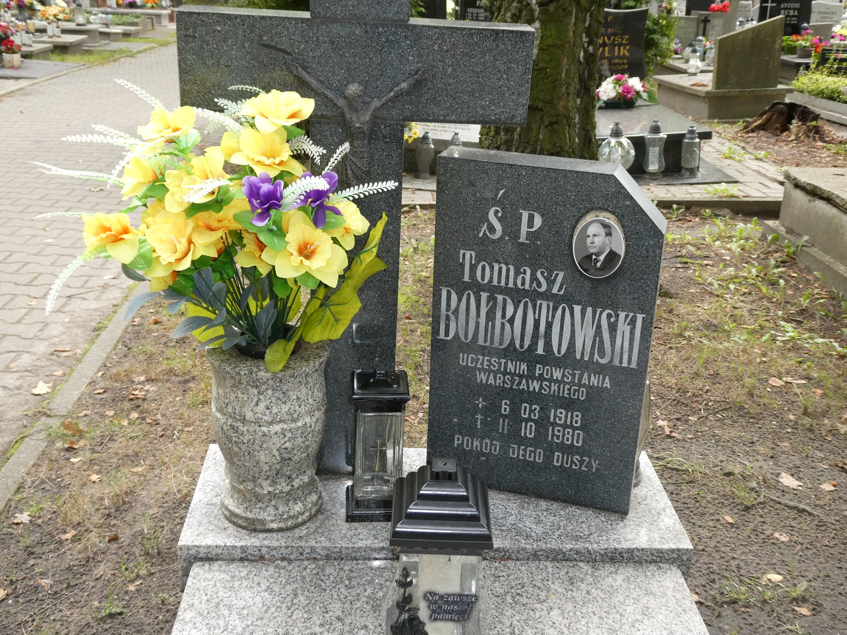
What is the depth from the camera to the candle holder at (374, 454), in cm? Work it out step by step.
Edge pixels: (382, 370), (373, 521)
Real size across the view: about 26.3 cm
Size in the image = sqrt((382 - 373)^2 + (521 - 370)^2) = 151 px
Focal length: about 900 px
Distance from the camera = focal length * real size / size in the image = 900 * 26.3 / 151 = 156.8 cm
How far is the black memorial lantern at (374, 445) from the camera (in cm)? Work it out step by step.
Edge pixels: (381, 370), (373, 520)
Real size across the view: about 26.2 cm
Size in the image = sqrt((381 - 373)^2 + (520 - 370)^2) = 150 px
Distance from the camera = focal length * real size / size in the image = 900 * 26.2 / 150 = 157.2 cm
